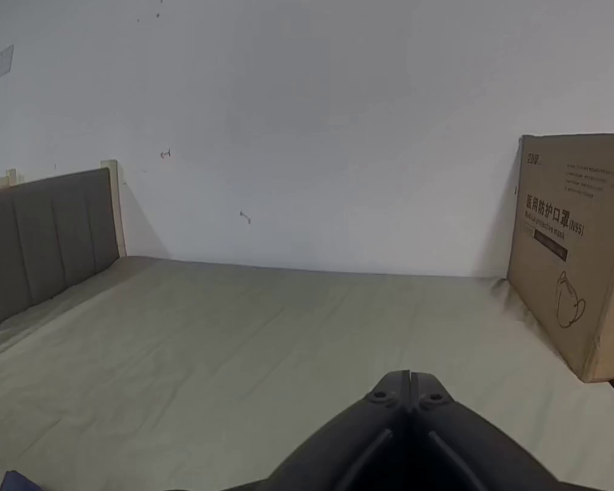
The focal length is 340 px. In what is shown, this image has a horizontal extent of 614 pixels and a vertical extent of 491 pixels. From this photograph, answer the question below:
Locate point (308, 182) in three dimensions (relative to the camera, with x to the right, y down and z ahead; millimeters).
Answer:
(2, -204, 1121)

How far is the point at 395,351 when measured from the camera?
0.68 metres

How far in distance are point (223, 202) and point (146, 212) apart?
361 mm

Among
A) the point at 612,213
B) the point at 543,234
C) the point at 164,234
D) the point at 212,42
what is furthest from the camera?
the point at 164,234

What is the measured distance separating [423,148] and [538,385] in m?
0.77

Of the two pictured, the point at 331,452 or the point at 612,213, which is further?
the point at 612,213

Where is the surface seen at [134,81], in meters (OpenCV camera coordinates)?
(-0.716, -0.609, 1.180)

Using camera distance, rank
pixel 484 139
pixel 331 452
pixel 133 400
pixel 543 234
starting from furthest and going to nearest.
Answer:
pixel 484 139 > pixel 543 234 > pixel 133 400 > pixel 331 452

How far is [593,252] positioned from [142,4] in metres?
1.70

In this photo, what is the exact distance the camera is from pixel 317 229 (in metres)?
1.16

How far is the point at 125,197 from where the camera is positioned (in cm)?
131.7

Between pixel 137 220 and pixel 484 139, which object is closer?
pixel 484 139

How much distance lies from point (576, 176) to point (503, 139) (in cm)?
40.4

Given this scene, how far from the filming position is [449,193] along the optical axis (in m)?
1.02

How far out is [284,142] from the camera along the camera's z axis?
110.4cm

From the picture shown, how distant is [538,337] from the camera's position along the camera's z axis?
2.156 feet

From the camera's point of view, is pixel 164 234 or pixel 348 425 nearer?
pixel 348 425

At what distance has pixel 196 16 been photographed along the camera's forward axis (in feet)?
3.46

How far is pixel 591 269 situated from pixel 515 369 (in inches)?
10.13

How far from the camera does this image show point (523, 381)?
0.52 metres

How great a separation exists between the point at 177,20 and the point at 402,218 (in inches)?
43.74

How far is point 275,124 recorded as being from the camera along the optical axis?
3.592 feet

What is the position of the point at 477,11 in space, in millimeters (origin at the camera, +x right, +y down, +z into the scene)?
(491, -752, 822)
